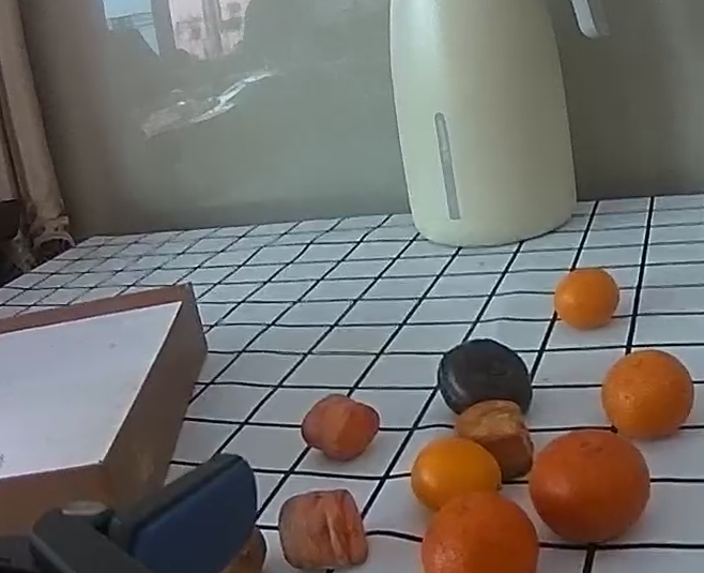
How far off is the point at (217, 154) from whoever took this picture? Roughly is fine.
approx. 0.83 metres
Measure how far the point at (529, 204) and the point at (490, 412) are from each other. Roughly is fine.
approx. 0.29 metres
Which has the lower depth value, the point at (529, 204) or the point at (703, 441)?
the point at (703, 441)
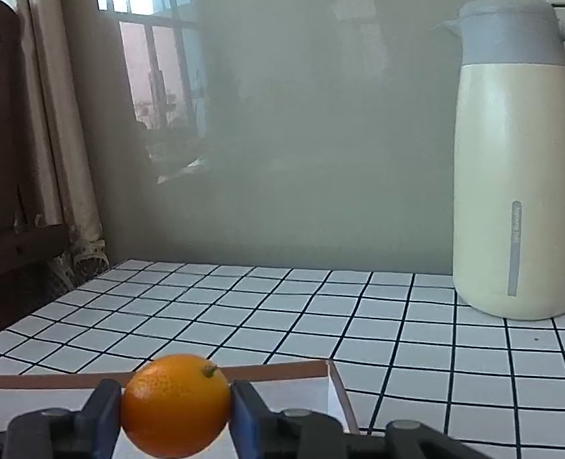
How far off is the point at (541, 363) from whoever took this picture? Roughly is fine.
approx. 0.34 metres
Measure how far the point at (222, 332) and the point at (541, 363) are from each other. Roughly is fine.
approx. 0.28 metres
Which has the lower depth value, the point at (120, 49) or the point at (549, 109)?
the point at (549, 109)
